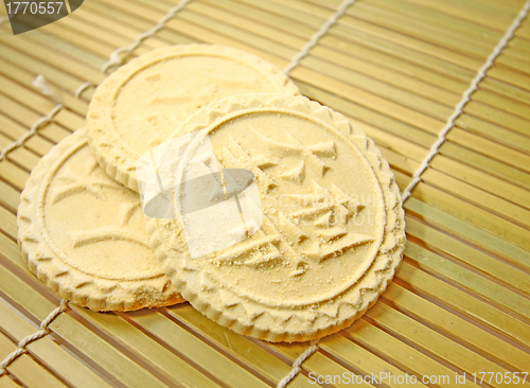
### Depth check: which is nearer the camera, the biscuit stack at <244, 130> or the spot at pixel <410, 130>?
The biscuit stack at <244, 130> is closer.

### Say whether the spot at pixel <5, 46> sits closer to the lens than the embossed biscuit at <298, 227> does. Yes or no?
no

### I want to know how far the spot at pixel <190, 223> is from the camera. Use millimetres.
About 144 millimetres.

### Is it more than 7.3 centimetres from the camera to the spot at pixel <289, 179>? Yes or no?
yes

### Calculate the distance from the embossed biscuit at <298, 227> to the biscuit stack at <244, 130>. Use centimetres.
roughly 2.9 centimetres

